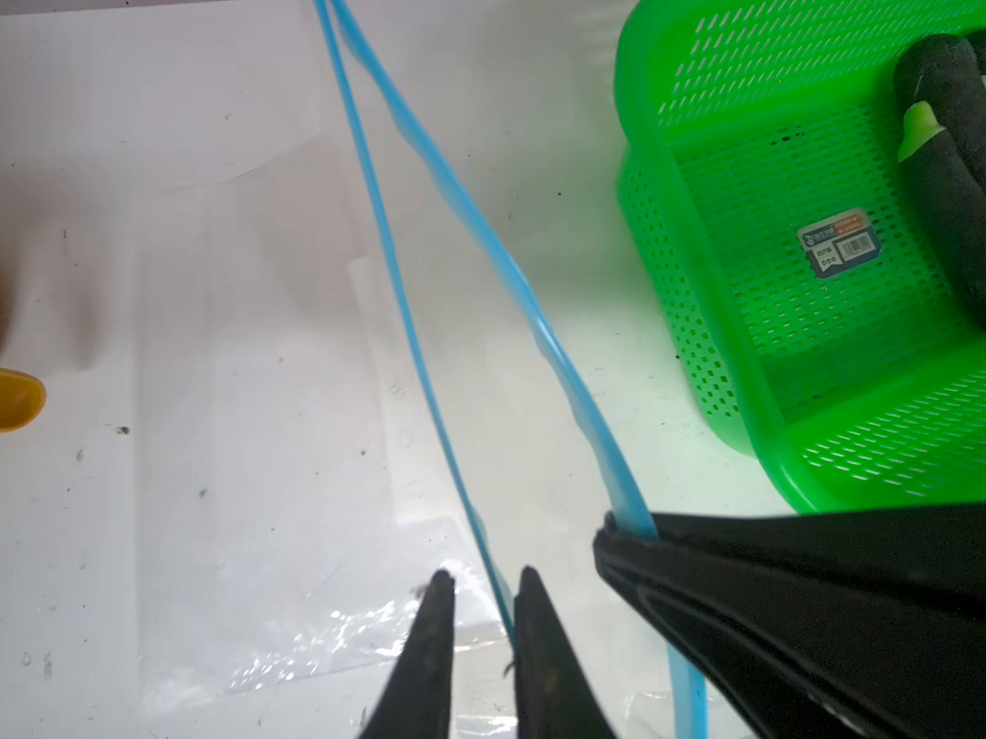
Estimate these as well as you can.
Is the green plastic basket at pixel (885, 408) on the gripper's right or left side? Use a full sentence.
In this image, the green plastic basket sits on the gripper's right.

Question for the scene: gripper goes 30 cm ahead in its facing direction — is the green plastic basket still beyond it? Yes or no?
no

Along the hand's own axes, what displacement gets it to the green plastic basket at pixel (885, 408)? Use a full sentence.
It's 25.0 cm to the right, 6.9 cm down and 16.2 cm forward in the gripper's frame.

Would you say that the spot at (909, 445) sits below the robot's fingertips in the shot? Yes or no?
No.

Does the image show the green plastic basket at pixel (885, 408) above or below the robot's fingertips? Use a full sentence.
The green plastic basket at pixel (885, 408) appears above the robot's fingertips in the image.

